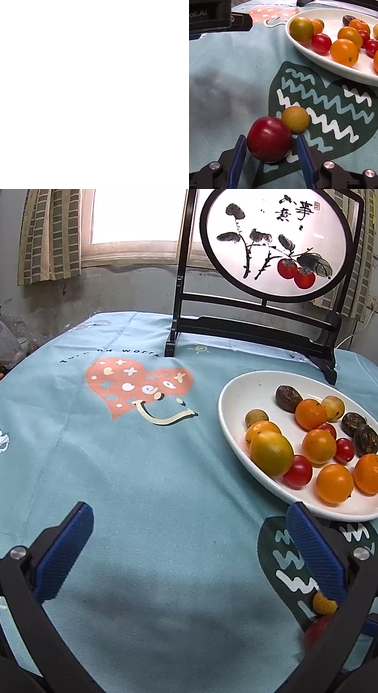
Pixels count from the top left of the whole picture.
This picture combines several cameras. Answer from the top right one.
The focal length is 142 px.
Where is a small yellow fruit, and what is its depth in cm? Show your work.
Position in the image: (295, 119)
Edges: (287, 107), (306, 129)
Apparent span = √((306 - 287)² + (129 - 107)²) = 29 px
Actual span ≈ 2.7 cm
Depth = focal length · actual span / apparent span = 142 · 2.7 / 29 = 13.2 cm
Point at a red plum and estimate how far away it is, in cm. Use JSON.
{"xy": [269, 139], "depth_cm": 10.2}
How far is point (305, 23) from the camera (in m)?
0.175
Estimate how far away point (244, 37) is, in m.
0.273
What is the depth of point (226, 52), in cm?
24.7
